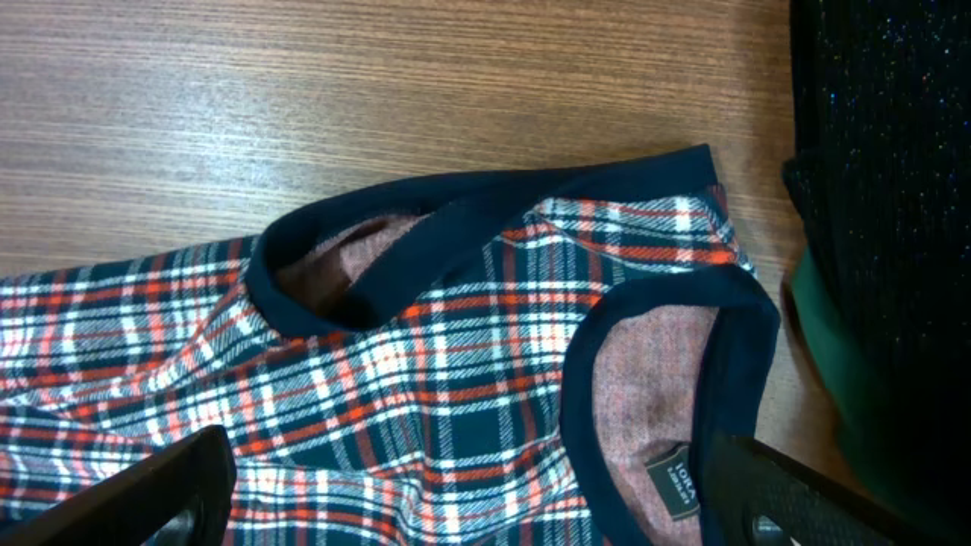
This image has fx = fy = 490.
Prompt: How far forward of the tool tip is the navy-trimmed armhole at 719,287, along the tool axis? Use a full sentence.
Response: Projected onto the approach axis, the distance from the fingertips to the navy-trimmed armhole at 719,287 comes to 4.4 inches.

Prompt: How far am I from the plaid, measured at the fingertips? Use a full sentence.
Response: Right now, the plaid is 5.5 inches from the gripper tips.

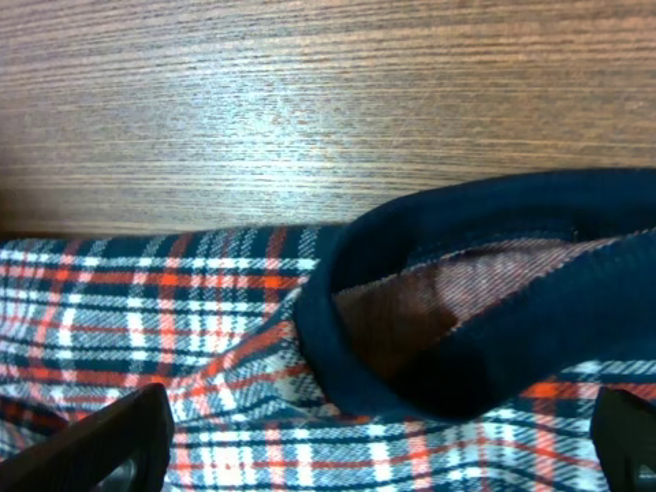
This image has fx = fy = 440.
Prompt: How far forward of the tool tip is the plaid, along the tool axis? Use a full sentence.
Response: Projected onto the approach axis, the distance from the fingertips to the plaid comes to 3.2 inches.

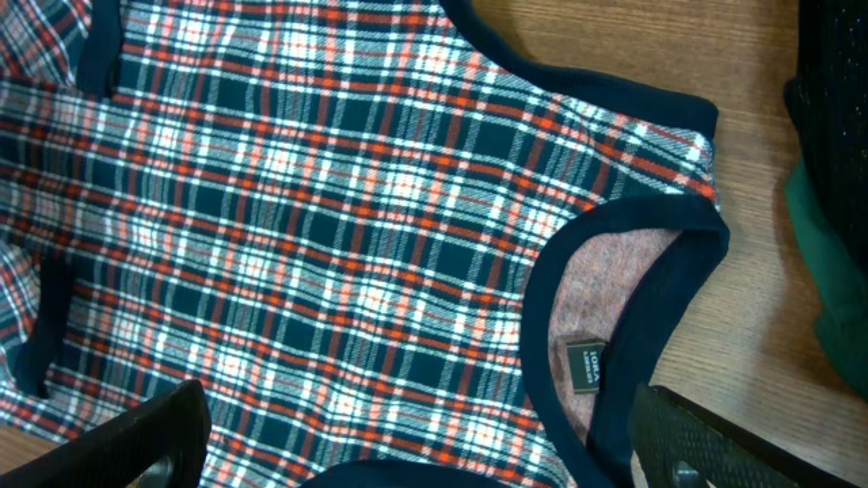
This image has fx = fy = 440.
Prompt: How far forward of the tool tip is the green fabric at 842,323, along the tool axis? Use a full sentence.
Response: Projected onto the approach axis, the distance from the fingertips to the green fabric comes to 4.7 inches.

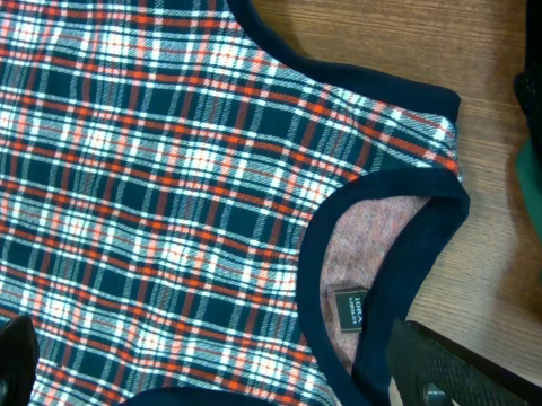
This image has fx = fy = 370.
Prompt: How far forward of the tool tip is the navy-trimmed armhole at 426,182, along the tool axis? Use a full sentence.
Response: Projected onto the approach axis, the distance from the fingertips to the navy-trimmed armhole at 426,182 comes to 5.3 inches.

